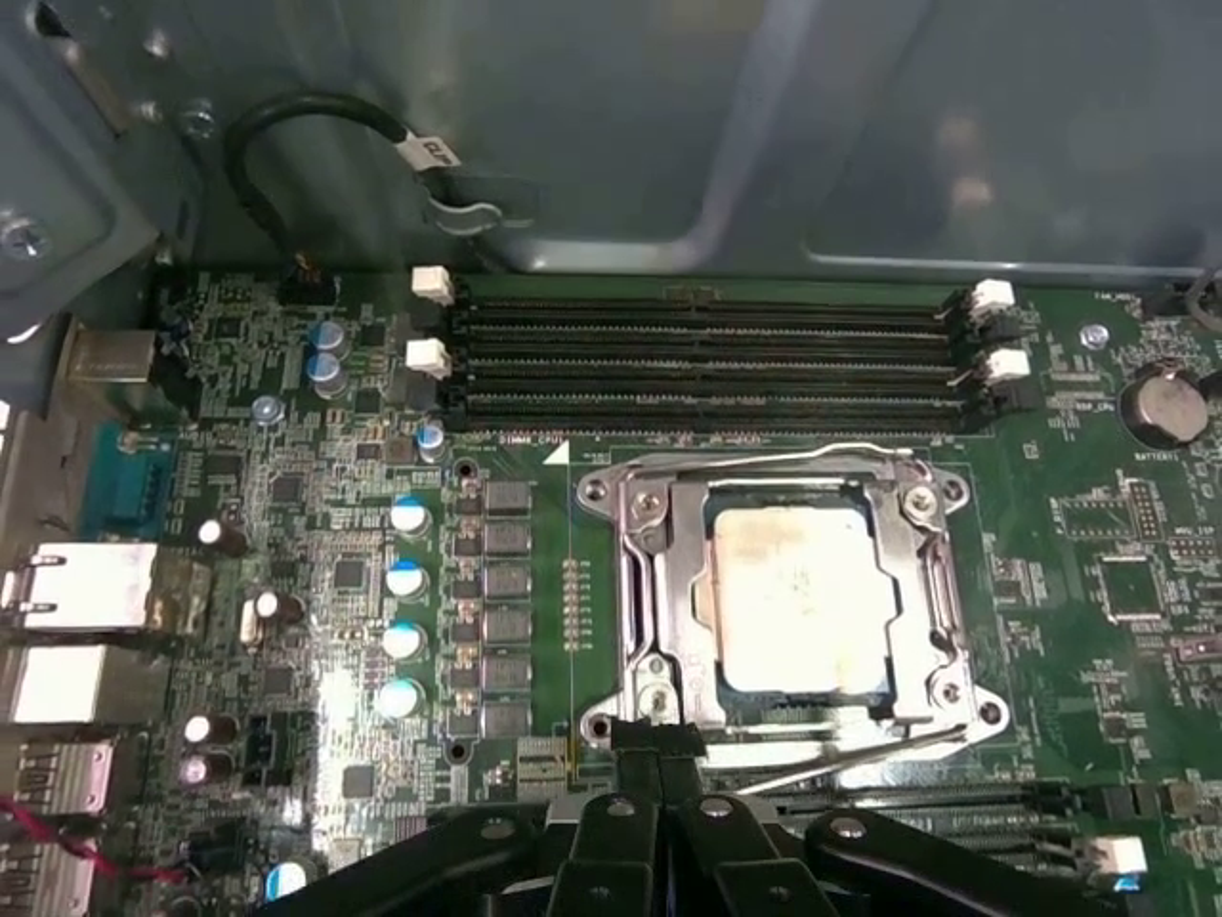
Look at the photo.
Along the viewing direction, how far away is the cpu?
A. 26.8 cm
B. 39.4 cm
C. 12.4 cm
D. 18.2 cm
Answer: D.
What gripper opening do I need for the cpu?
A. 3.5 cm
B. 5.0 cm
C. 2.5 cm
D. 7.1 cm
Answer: B.
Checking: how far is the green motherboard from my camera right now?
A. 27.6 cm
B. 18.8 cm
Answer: B.
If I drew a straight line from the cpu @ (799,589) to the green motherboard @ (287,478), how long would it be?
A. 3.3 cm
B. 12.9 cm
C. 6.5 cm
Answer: B.
